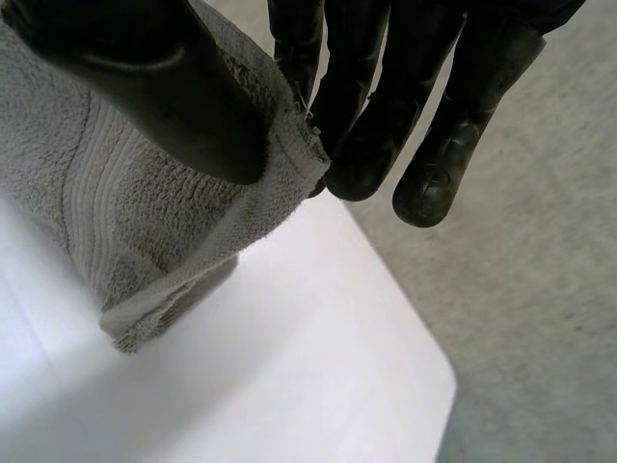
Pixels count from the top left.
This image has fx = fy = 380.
what is distance of the surface at x=52, y=309 to the camera
[mm]
About 276 mm.

what is distance of the surface at x=169, y=370 to the camera
[mm]
About 310 mm.

what is distance of the surface at x=461, y=298 to the camera
[mm]
About 652 mm.

what is distance of the surface at x=395, y=351 to the camera
[mm]
About 567 mm.

